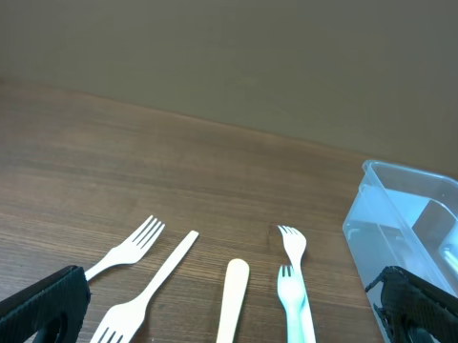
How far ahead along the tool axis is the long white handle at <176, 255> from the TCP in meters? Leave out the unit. 0.173
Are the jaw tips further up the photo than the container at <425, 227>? no
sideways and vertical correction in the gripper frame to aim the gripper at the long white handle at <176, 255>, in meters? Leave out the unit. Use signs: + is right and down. -0.059, 0.141
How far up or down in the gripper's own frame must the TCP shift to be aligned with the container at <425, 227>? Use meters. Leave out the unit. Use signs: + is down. 0.175
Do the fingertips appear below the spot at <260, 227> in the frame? yes
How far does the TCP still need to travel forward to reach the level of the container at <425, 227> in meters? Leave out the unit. 0.268
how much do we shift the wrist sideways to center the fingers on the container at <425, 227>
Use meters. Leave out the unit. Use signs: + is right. 0.253
